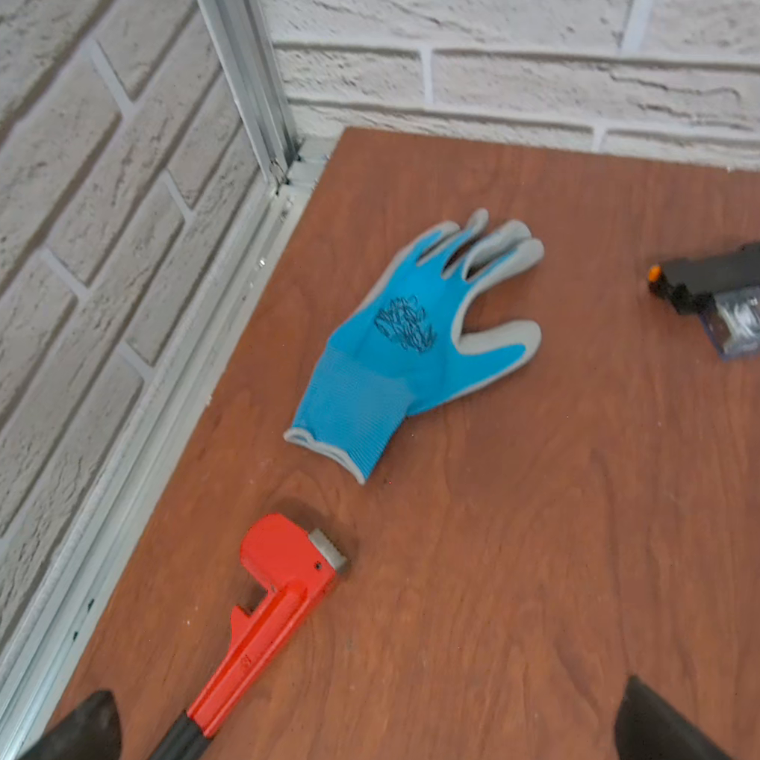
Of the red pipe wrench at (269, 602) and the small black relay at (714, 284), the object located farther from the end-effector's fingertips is the small black relay.
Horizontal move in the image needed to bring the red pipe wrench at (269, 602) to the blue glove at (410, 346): right.
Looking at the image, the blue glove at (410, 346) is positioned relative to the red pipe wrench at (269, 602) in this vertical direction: up.
